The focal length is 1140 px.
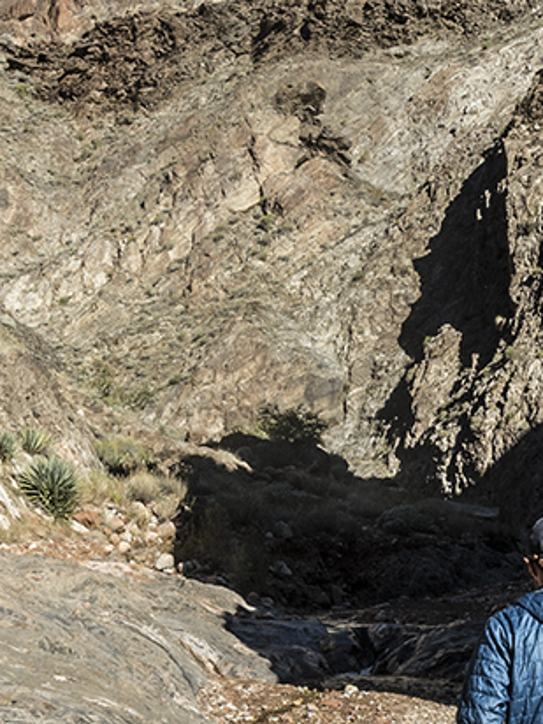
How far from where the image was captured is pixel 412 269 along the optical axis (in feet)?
119

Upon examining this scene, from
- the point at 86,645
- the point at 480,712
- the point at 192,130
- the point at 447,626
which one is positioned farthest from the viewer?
the point at 192,130

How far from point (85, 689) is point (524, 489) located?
56.4 feet

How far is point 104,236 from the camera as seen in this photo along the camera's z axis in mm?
42532

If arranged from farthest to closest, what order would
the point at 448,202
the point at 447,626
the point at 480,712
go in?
the point at 448,202 > the point at 447,626 > the point at 480,712

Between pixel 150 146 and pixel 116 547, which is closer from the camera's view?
pixel 116 547

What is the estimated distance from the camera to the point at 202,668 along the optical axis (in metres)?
11.2

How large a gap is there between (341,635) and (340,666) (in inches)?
37.1

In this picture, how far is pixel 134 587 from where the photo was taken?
43.4ft

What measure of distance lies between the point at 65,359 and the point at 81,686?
102 ft

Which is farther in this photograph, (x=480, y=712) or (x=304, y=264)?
(x=304, y=264)

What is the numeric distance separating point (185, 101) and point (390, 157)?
10614 mm

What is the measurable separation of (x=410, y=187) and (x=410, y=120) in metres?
3.05

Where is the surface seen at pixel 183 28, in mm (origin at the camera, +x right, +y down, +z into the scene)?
(-3655, -14031, 49238)

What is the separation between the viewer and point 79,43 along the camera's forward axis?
163 ft

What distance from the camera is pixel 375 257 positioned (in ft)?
123

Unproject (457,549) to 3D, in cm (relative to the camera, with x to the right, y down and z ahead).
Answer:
(330, 331, 1990)

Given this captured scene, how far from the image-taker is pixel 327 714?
10.1 m

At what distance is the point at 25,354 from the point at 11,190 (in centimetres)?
2576

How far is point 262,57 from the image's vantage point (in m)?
46.2

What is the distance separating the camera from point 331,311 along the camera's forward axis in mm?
36527

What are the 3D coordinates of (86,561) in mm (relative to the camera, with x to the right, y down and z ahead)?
(-2362, 2572, 14746)
